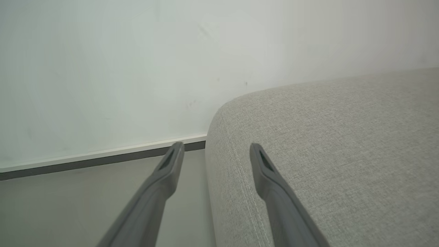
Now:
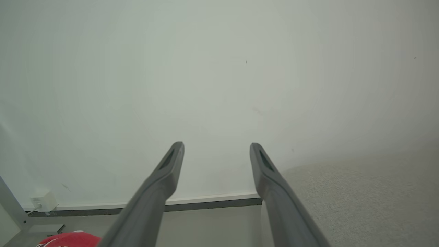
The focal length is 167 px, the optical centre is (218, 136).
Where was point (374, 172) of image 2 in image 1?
[330, 91]
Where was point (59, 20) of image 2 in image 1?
out of view
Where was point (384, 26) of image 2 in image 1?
out of view
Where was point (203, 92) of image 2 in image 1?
out of view
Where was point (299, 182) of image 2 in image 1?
[243, 107]
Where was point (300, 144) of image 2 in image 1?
[254, 78]
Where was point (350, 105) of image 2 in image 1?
[310, 30]
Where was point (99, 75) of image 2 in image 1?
out of view
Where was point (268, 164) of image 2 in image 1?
on the gripper
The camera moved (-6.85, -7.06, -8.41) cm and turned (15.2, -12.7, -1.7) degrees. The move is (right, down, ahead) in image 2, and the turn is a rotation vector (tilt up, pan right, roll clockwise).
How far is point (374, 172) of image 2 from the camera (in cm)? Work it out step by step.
In image 1: (330, 91)
Lens distortion: too large to triangulate
Depth ≈ 31.0 cm
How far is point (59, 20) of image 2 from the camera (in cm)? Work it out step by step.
In image 1: out of view, so can't triangulate
Depth ≈ 49.6 cm
